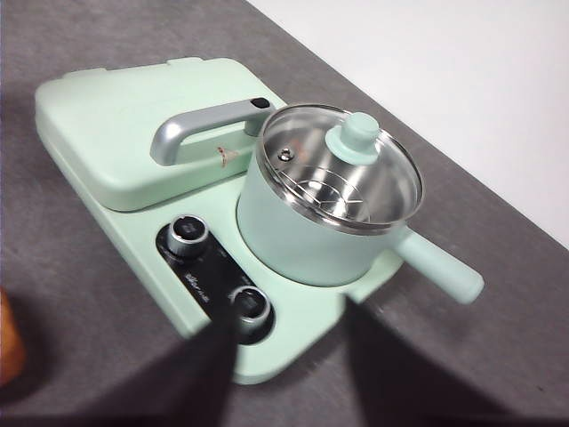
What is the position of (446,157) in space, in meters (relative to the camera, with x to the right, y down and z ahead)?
(0.273, -0.095, 0.707)

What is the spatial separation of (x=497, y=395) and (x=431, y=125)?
17.92 inches

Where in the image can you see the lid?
(340, 165)

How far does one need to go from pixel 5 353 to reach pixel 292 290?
0.211 meters

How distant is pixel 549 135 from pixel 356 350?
0.638m

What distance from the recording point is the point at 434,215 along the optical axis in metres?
0.584

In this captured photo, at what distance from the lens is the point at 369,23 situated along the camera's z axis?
2.370 feet

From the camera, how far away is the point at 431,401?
69 mm

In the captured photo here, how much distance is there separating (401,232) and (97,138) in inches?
11.01

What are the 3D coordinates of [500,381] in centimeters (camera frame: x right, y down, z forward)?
(22.1, 18.0, 42.8)

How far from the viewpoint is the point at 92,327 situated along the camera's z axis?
334 mm

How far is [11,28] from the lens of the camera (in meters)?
0.565

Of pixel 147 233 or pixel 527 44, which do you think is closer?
pixel 147 233

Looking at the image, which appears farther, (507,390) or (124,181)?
(507,390)

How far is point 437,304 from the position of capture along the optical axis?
1.549 ft

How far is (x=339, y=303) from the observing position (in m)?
0.361

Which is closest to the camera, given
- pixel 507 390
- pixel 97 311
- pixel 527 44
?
pixel 97 311

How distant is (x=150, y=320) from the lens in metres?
0.354
